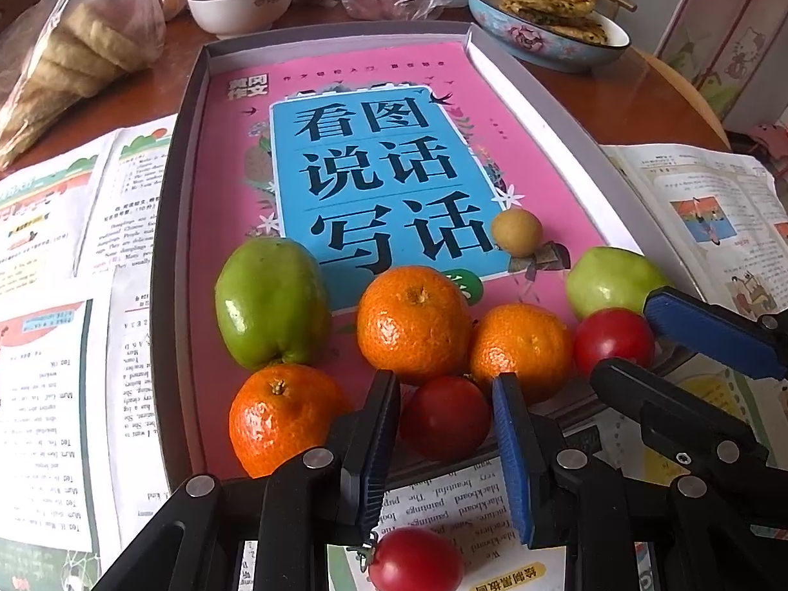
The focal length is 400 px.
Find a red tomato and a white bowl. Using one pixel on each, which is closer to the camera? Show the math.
Red tomato: at (445, 419), depth ≈ 11.5 cm
White bowl: at (241, 0), depth ≈ 25.0 cm
Depths: 11.5 < 25.0
Closer to the camera: red tomato
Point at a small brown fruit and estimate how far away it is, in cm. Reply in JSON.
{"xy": [515, 232], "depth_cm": 18.0}
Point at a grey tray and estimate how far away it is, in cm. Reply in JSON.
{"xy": [164, 251], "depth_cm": 13.4}
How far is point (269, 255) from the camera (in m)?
0.127
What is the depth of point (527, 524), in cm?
6.8
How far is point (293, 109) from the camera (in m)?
0.231
